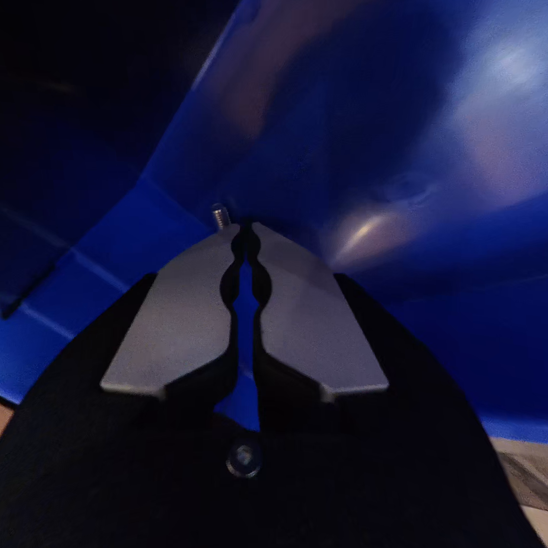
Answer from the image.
- distance from the silver bolt @ column 219, row 213 to the blue bin @ column 434, row 83 in inches?
- 3.5 inches
- Figure out whether the blue bin @ column 434, row 83 or the spot at column 352, row 149 is nearer the camera.
- the blue bin @ column 434, row 83
- how far away is the spot at column 188, row 227 from the spot at column 391, row 96
Report lengths in inches.
- 4.1 inches
- Am I right that the spot at column 243, row 183 is closer to the camera than the spot at column 43, row 31, or not? Return a boolean.
- false
- So how far is the spot at column 243, row 183 from the spot at column 43, row 31 in inches?
- 3.8 inches
- Compute the depth of the silver bolt @ column 219, row 213 in camera coordinates. Report lengths in inches.
- 5.2 inches
- Does the spot at column 539, row 160 lie beyond 2 inches of the camera? Return a boolean.
- true
- How far is the spot at column 151, row 66 from me, looking through this camera in inches?
- 2.2 inches
